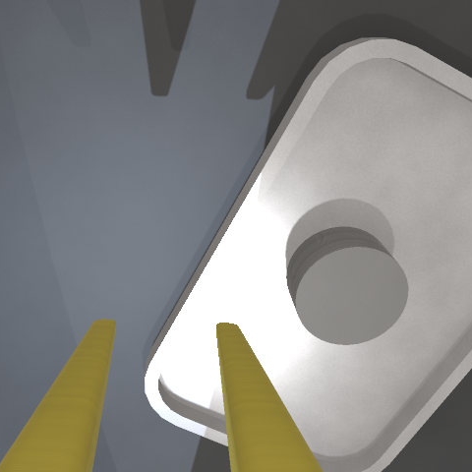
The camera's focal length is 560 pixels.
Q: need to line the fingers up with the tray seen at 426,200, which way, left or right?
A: Right
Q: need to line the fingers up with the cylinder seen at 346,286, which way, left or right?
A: Right
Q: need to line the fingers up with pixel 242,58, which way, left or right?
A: Right
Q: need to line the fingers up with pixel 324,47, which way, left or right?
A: Right
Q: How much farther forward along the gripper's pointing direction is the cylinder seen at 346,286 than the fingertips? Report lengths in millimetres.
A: 80 mm
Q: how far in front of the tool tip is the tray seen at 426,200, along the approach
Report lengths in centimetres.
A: 10.4 cm
